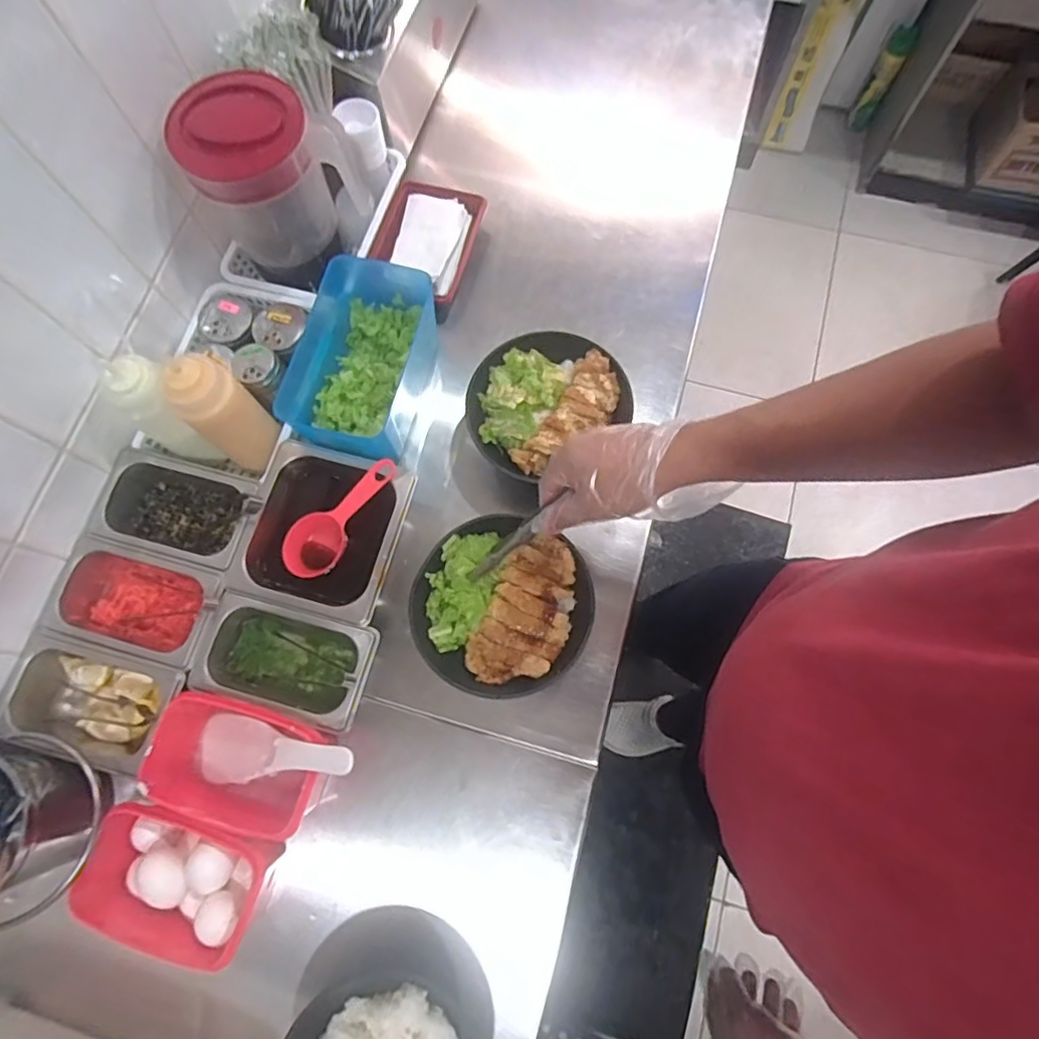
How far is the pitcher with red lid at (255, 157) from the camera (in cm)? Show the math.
Endpoints: (198, 80), (329, 247)
True size ~ 23.8 cm
Size in pixels = sqrt((329 - 198)**2 + (247 - 80)**2) = 212 px
Focal length ~ 590 px
Distance from the camera = focal length * true size / size in pixels = 590 * 23.8 / 212 = 66.2 cm
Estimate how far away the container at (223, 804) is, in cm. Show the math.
Endpoints: (152, 734), (317, 795)
True size ~ 17.2 cm
Size in pixels = sqrt((317 - 152)**2 + (795 - 734)**2) = 176 px
Distance from the camera = focal length * true size / size in pixels = 590 * 17.2 / 176 = 57.7 cm
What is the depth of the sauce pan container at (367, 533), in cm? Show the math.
Endpoints: (345, 456), (294, 609)
True size ~ 18.1 cm
Size in pixels = sqrt((345 - 294)**2 + (609 - 456)**2) = 161 px
Distance from the camera = focal length * true size / size in pixels = 590 * 18.1 / 161 = 66.3 cm
